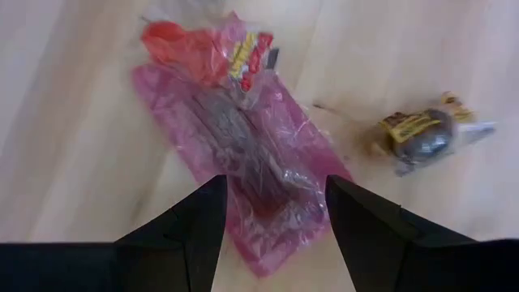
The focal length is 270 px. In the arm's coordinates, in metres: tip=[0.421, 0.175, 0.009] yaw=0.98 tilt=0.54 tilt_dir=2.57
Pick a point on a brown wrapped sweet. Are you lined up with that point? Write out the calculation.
Brown wrapped sweet: pixel (426, 134)
Going straight down, the gripper lands at: (281, 191)
Offset right in the picture ≈ 0.059 m
Offset up in the picture ≈ 0.023 m
Picture right, in the arm's axes = (cos(yaw), sin(yaw)) = (cos(0.98), sin(0.98)) = (0.557, 0.830)
Picture up, in the arm's axes = (-sin(yaw), cos(yaw)) = (-0.830, 0.557)
Move = offset right × picture right + offset up × picture up = 0.059 × (0.557, 0.830) + 0.023 × (-0.830, 0.557) = (0.014, 0.062) m
Goal = tip + move = (0.421, 0.175) + (0.014, 0.062) = (0.435, 0.237) m
Length of the move = √(0.014² + 0.062²) = 0.064 m
Lined up (within 0.02 m)? 0.064 ≥ 0.02, so no
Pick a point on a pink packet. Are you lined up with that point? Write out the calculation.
Pink packet: pixel (244, 154)
Going straight down, the gripper lands at: (281, 191)
Offset right in the picture ≈ -0.016 m
Offset up in the picture ≈ 0.017 m
Picture right, in the arm's axes = (cos(yaw), sin(yaw)) = (cos(0.98), sin(0.98)) = (0.557, 0.830)
Picture up, in the arm's axes = (-sin(yaw), cos(yaw)) = (-0.830, 0.557)
Move = offset right × picture right + offset up × picture up = -0.016 × (0.557, 0.830) + 0.017 × (-0.830, 0.557) = (-0.023, -0.004) m
Goal = tip + move = (0.421, 0.175) + (-0.023, -0.004) = (0.398, 0.171) m
Length of the move = √((-0.023)² + (-0.004)²) = 0.023 m
Lined up (within 0.02 m)? 0.023 ≥ 0.02, so no
